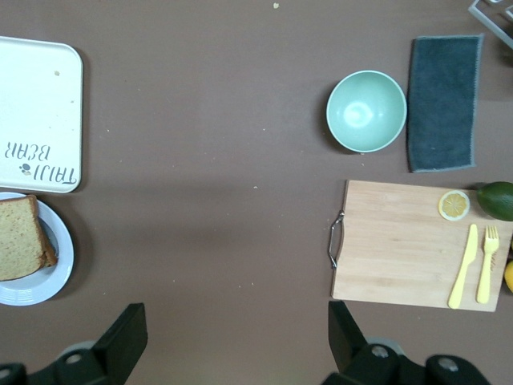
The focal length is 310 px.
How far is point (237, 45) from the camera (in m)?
0.542
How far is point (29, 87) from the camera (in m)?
0.551
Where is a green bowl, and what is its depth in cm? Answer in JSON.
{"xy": [365, 111], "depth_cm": 54.8}
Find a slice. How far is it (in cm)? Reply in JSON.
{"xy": [26, 248], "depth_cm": 54.6}
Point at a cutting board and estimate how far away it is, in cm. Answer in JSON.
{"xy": [399, 257], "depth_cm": 59.8}
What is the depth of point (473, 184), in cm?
58.5
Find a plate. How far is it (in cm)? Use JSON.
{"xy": [33, 289], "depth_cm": 58.7}
